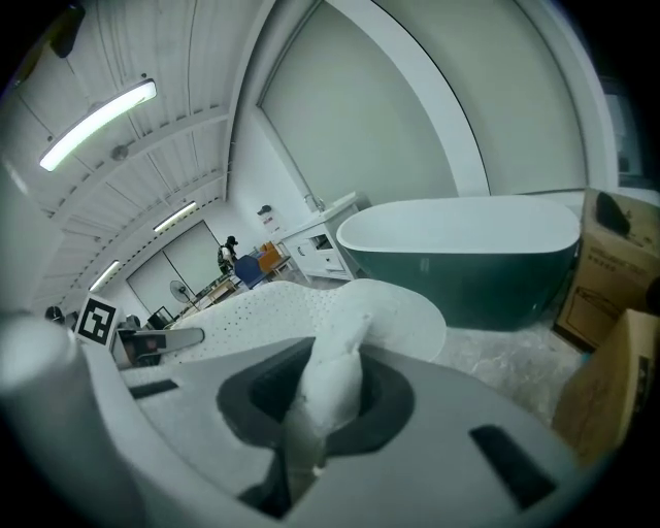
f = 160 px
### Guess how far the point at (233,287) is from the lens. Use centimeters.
Maybe 464.7 cm.

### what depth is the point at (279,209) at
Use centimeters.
Estimated at 251.2 cm.

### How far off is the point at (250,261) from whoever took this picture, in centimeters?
Close to 247.2 cm.

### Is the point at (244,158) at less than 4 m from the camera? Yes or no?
Yes.

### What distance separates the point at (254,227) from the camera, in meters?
That's 4.159 m.

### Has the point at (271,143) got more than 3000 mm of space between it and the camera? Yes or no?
No.

